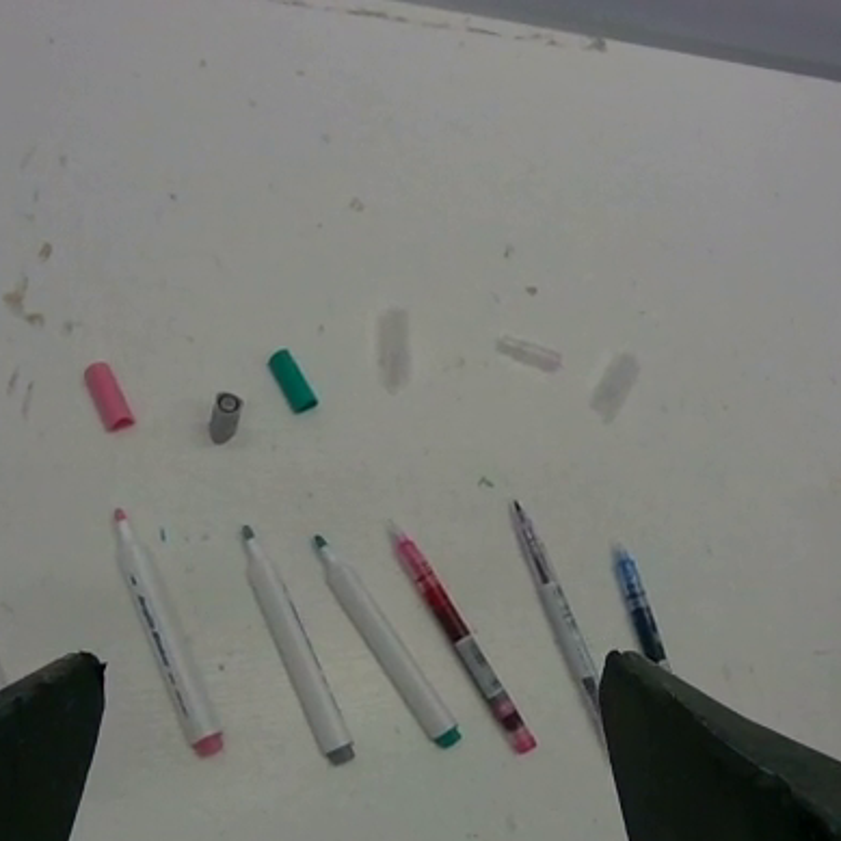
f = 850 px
Which of the blue pen at (628, 578) or the pink pen at (431, 589) would a right-to-left scan of the image pass over first?
A. the pink pen
B. the blue pen
B. the blue pen
With the camera turned upside down around its lens axis, which side of the pink pen at (431, 589) would the white pen at (158, 615) be on, right or left?
A. right
B. left
A. right
Sweeping the blue pen at (628, 578) farther from the white pen at (158, 615): fingers go on which side of the blue pen at (628, 578), left or right, in the camera view?
A. right
B. left
B. left
